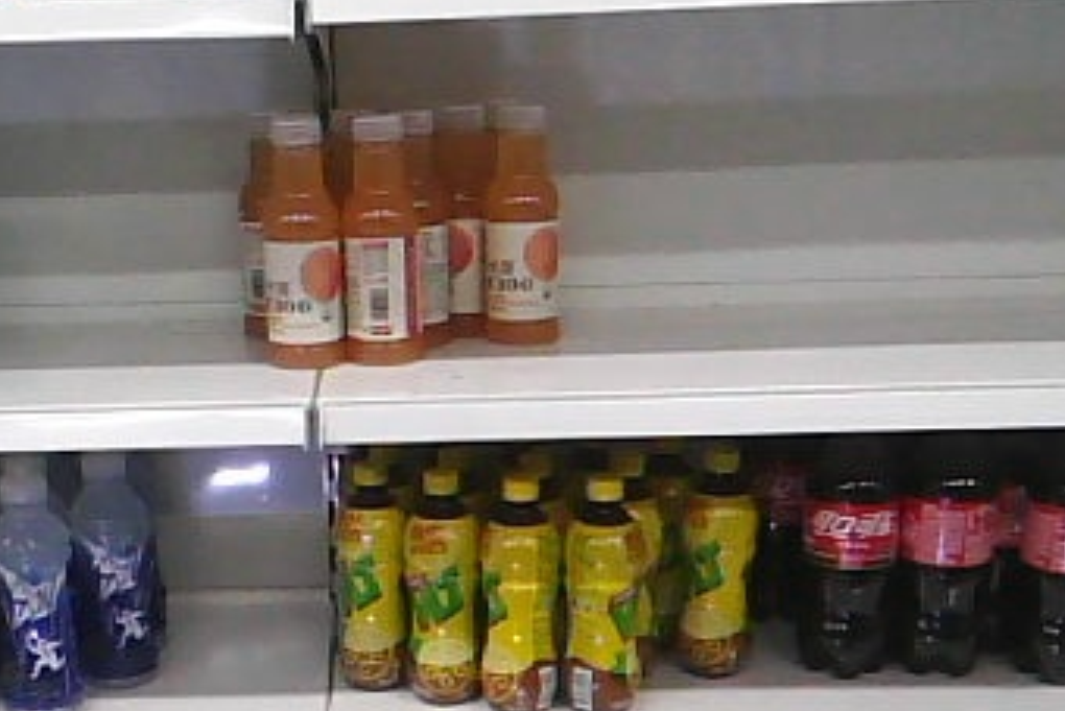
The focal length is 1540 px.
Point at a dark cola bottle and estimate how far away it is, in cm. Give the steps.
Location: (850, 487)
Edges: (804, 552), (895, 558)
Size in the image = √((895 − 804)² + (558 − 552)²) = 91 px
Actual size ≈ 7.5 cm
Distance from the camera = focal length × actual size / size in the image = 1540 × 7.5 / 91 = 126.9 cm
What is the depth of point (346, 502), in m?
1.339
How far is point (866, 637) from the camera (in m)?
1.351
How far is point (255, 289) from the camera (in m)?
1.381
